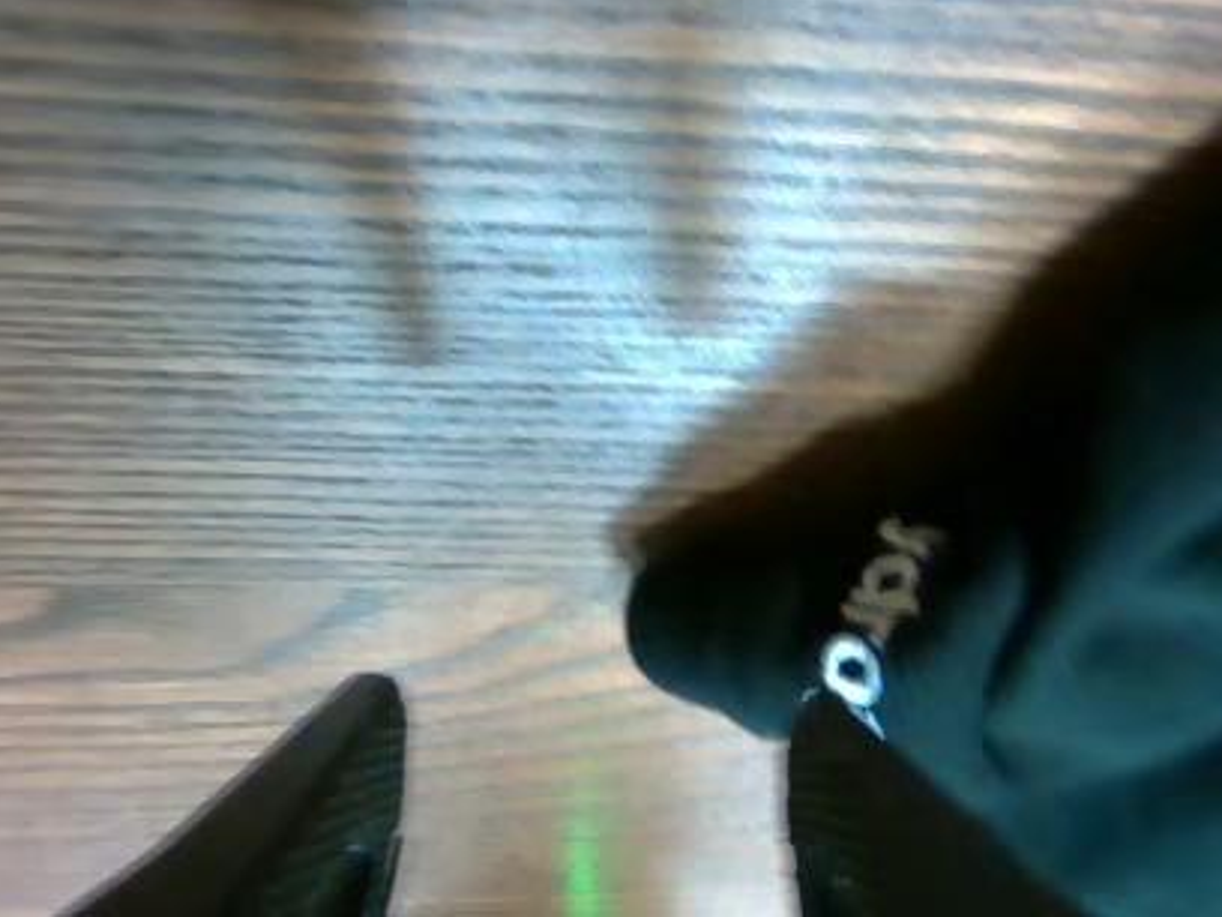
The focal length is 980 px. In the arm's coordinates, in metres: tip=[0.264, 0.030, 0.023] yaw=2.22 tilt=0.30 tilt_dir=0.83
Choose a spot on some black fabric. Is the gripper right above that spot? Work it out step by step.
Black fabric: pixel (1220, 690)
Where the gripper would land: (582, 462)
Error right in the picture ~ 0.084 m
Error up in the picture ~ -0.028 m
Picture right, in the arm's axes = (cos(yaw), sin(yaw)) = (cos(2.22), sin(2.22)) = (-0.605, 0.797)
Picture up, in the arm's axes = (-sin(yaw), cos(yaw)) = (-0.797, -0.605)
Move = error right * picture right + error up * picture up = 0.084 * (-0.605, 0.797) + (-0.028) * (-0.797, -0.605) = (-0.029, 0.084) m
Target = tip + move = (0.264, 0.030) + (-0.029, 0.084) = (0.235, 0.114) m
Distance to move = sqrt((-0.029)**2 + 0.084**2) = 0.089 m
Lined up (within 0.02 m)? 0.089 >= 0.02, so no
